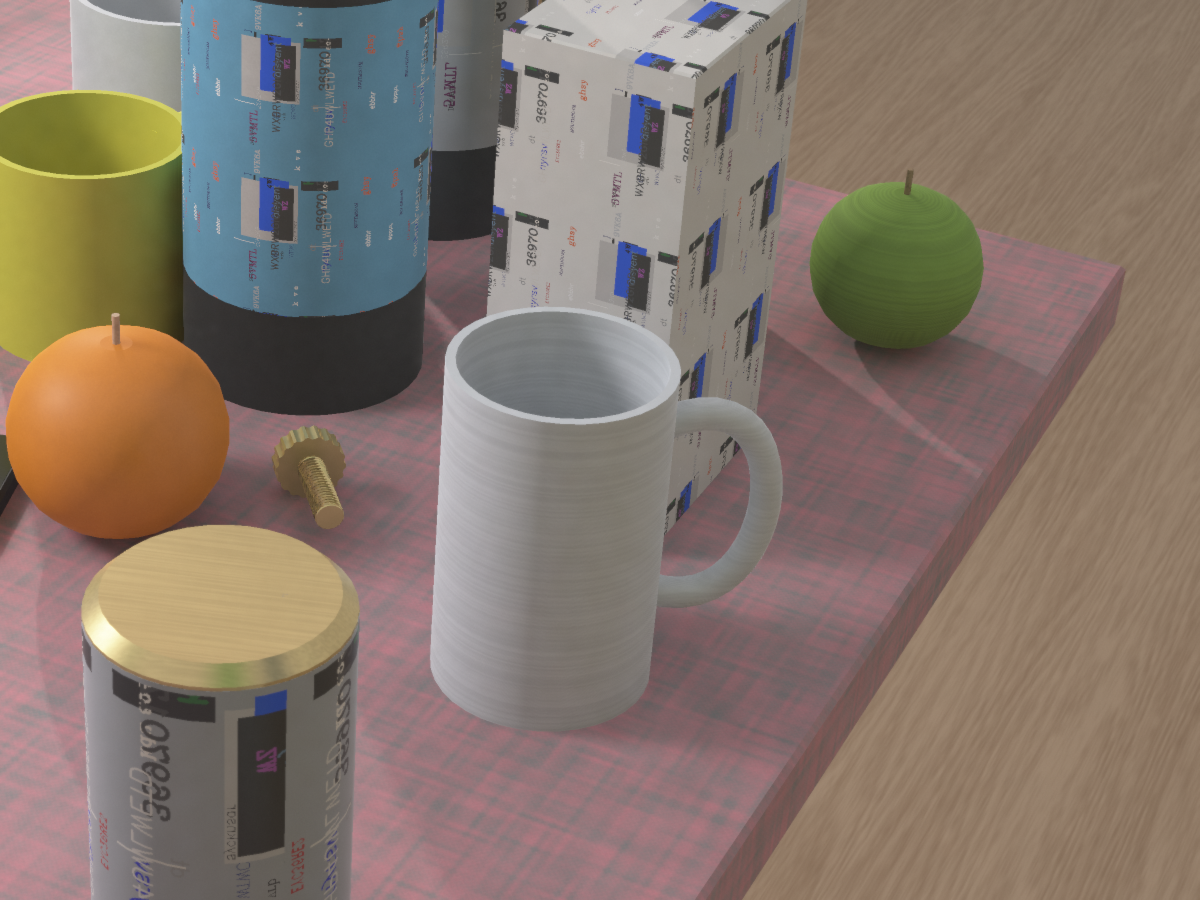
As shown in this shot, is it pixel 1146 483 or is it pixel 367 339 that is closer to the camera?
pixel 367 339

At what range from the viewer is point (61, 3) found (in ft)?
4.052

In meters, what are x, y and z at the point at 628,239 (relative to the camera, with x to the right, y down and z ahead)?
(0.009, -0.066, 0.816)

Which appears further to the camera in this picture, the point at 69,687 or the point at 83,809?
the point at 69,687

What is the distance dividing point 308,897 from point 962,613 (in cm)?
186.0

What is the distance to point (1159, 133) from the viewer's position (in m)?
3.450

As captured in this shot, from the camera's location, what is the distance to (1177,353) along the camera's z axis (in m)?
2.930

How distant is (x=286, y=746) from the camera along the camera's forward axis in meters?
0.613

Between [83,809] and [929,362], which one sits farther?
[929,362]

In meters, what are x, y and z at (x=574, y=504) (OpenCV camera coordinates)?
(-0.007, 0.016, 0.743)

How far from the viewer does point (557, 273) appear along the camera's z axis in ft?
2.736

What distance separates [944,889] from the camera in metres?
2.117

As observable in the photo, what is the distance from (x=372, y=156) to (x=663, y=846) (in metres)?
0.273

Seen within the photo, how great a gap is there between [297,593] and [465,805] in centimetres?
14.9

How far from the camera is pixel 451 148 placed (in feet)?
3.391

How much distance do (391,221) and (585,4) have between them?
124 mm

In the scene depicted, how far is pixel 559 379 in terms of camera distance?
31.36 inches

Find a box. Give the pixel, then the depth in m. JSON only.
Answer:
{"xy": [651, 183], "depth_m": 0.803}
